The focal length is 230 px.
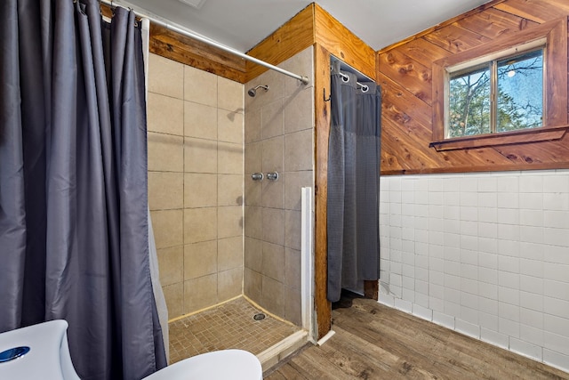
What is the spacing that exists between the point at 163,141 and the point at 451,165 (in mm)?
2222

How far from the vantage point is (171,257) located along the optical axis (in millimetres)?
1817

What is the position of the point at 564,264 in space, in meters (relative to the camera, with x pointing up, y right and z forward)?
(-0.43, 1.63, 1.31)

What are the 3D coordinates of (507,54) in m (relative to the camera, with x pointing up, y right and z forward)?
(0.91, 1.51, 1.53)

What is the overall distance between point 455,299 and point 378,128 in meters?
1.45

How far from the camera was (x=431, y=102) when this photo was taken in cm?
179

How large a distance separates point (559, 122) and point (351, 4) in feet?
4.80

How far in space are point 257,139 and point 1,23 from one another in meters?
1.50

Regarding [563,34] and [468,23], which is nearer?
[563,34]

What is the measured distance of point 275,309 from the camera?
72.6 inches

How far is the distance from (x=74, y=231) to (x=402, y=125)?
7.22ft

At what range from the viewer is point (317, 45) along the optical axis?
158cm

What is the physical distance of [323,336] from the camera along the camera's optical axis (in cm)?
160

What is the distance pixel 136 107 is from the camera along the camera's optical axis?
0.92 metres

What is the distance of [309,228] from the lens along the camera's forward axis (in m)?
1.57

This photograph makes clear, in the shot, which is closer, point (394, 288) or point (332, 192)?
point (332, 192)

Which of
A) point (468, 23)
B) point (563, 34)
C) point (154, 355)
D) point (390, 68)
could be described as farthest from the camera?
point (390, 68)

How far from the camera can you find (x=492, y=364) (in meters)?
1.35

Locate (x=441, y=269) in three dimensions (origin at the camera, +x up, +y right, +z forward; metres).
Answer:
(-0.61, 1.21, 1.74)

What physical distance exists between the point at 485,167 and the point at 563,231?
1.70 feet

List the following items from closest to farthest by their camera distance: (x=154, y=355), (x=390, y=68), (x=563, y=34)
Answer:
(x=154, y=355) → (x=563, y=34) → (x=390, y=68)

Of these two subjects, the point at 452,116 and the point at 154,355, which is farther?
the point at 452,116

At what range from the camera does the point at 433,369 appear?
132 cm
